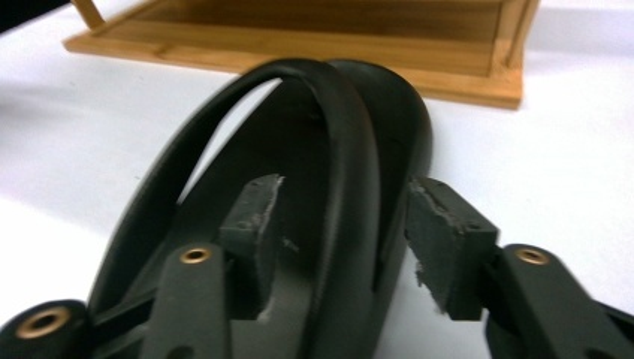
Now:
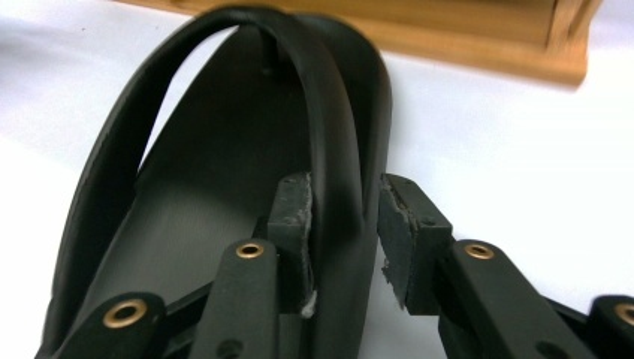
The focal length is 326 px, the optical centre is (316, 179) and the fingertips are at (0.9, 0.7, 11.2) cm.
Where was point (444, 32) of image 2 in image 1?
[400, 68]
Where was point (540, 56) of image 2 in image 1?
[483, 84]
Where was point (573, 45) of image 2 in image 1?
[510, 74]
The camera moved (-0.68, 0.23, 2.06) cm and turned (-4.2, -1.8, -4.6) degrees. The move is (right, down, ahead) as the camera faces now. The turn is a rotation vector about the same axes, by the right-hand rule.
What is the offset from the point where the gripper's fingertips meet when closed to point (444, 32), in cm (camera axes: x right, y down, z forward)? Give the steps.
Match in image 1: (400, 68)
Lens distortion: small
Corrected for the turn = (400, 68) rotated by (4.2, 1.8, 4.6) degrees = (423, 47)
Shift in x = 423 - 444 = -21 px
Pixels from centre = 423 - 316 = 107 px
Depth = (focal length * move right - pixels from centre * move ahead) / shift = (326 * (-0.68) - 107 * 2.06) / (-21) = (-221.68 - 220.42) / (-21) = -442.1 / (-21) = 21.1 cm
Right of the camera = (x - centre x) * depth / focal length = (444 - 316) * 21.1 / 326 = 8.3 cm
Down from the camera = (y - centre y) * depth / focal length = (32 - 179) * 21.1 / 326 = -9.5 cm
Offset = (right, down, depth) - fingertips = (8.3, -9.5, 21.1) - (0.9, 0.7, 11.2) = (7.4, -10.2, 9.9) cm
Would closing now pinch that exact spot? no
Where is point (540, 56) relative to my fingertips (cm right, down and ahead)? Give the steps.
Match in image 1: (483, 84)
Lens distortion: small
Corrected for the turn = (483, 84) rotated by (4.2, 1.8, 4.6) degrees = (509, 70)
Shift in x = 509 - 540 = -31 px
Pixels from centre = 509 - 316 = 193 px
Depth = (focal length * move right - pixels from centre * move ahead) / shift = (326 * (-0.68) - 193 * 2.06) / (-31) = (-221.68 - 397.58) / (-31) = -619.26 / (-31) = 20.0 cm
Right of the camera ~ 13.9 cm
Down from the camera ~ -7.6 cm
Offset = (right, down, depth) - fingertips = (13.9, -7.6, 20.0) - (0.9, 0.7, 11.2) = (13.0, -8.3, 8.8) cm
Would closing now pinch that exact spot? no
